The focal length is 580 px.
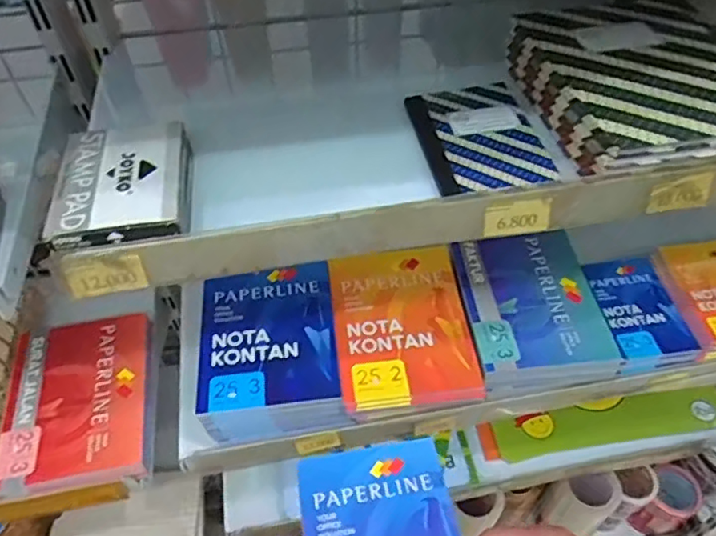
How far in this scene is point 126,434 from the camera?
65.5cm

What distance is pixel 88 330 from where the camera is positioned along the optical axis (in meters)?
0.75

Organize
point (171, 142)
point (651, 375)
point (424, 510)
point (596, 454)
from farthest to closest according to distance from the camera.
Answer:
point (596, 454), point (651, 375), point (171, 142), point (424, 510)

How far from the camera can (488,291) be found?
728 mm

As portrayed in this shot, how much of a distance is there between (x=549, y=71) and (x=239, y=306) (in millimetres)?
441

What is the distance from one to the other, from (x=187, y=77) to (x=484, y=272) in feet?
1.88

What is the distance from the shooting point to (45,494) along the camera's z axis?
24.45 inches

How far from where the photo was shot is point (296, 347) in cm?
67.6

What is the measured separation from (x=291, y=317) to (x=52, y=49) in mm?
384

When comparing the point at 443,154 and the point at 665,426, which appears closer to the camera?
the point at 443,154

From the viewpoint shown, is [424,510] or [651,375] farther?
[651,375]

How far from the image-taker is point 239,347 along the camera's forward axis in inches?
26.91

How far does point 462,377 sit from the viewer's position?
2.163 ft

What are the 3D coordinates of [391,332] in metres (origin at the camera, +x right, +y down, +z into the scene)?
(0.040, 0.078, 0.701)

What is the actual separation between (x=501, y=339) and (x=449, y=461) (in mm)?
347

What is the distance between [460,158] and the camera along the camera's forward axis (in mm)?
475

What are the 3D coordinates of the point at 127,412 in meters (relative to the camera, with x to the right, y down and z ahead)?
(-0.267, 0.168, 0.673)

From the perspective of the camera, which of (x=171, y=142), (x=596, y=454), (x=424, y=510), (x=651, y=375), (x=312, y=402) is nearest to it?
(x=424, y=510)

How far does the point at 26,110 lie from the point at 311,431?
50.7cm

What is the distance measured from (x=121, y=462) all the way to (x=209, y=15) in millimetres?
627

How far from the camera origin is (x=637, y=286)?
2.587ft

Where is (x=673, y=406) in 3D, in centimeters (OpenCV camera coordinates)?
(56.3, 24.7, 103.5)
